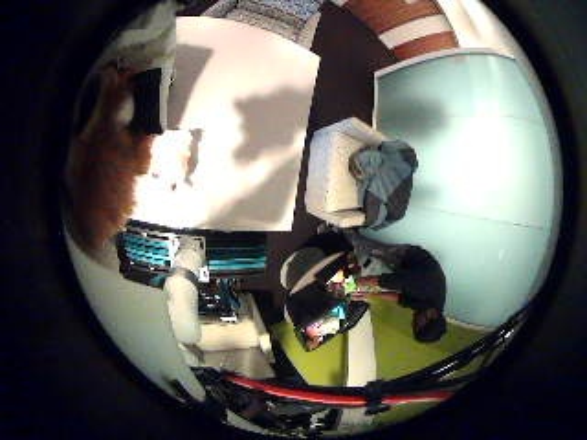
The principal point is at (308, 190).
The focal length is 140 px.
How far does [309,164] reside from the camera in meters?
1.336

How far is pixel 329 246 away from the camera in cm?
168.6

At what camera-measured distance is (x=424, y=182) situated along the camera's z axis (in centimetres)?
139.6

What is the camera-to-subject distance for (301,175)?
140.2 centimetres

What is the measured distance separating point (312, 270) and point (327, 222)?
2.341 ft

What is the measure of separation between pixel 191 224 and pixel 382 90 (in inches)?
112.72

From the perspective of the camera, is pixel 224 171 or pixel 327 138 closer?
pixel 224 171

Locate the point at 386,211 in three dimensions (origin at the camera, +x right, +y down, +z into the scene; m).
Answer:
(0.658, 0.213, 1.120)

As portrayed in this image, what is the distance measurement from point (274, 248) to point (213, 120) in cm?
126.4

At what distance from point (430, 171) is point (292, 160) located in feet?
5.667

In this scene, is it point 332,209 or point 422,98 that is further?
point 422,98

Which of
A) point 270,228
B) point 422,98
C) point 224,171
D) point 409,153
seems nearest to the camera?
point 224,171

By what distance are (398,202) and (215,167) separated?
130.5 cm

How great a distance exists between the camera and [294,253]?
1.399 metres

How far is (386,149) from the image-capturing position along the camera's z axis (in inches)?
44.58

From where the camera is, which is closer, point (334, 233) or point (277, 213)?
point (277, 213)

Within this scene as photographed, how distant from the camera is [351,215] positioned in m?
1.029

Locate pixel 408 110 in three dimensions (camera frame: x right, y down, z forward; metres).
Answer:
(1.389, -1.101, 1.560)

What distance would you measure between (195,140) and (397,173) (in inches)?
53.21

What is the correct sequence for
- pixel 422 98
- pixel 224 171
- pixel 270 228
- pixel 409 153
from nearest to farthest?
pixel 224 171, pixel 270 228, pixel 409 153, pixel 422 98

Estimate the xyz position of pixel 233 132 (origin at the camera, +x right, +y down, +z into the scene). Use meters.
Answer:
(-0.239, -0.169, 0.375)

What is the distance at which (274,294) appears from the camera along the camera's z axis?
132.0cm

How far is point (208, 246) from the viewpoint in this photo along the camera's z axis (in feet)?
1.266
